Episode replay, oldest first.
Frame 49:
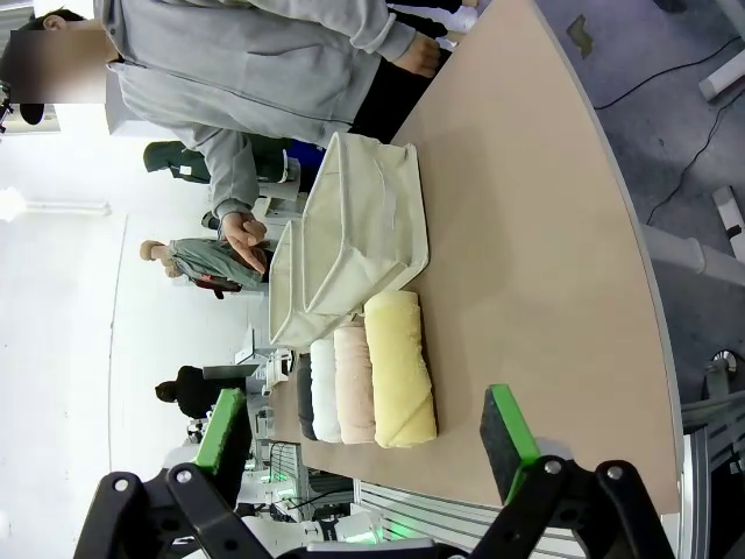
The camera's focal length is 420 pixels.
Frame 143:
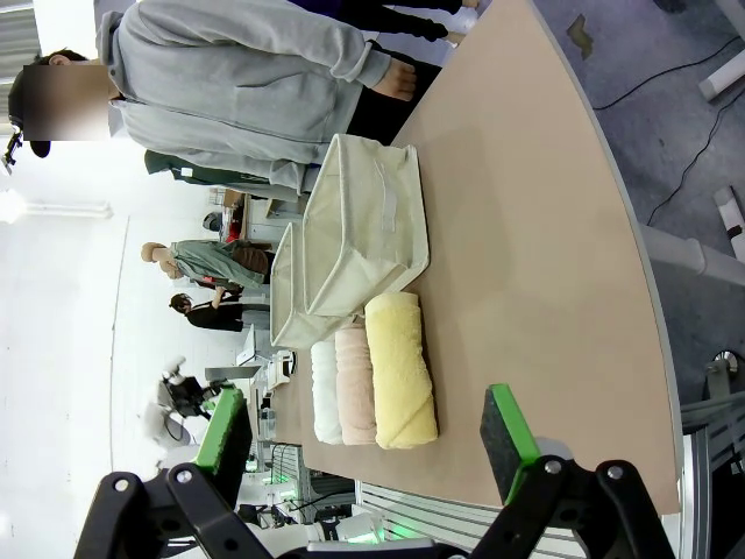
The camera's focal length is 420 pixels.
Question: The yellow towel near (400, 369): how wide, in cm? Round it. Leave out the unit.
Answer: 8

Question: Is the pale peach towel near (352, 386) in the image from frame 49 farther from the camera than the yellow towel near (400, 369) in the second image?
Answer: Yes

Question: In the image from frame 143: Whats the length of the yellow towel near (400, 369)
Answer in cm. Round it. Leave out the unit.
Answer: 21

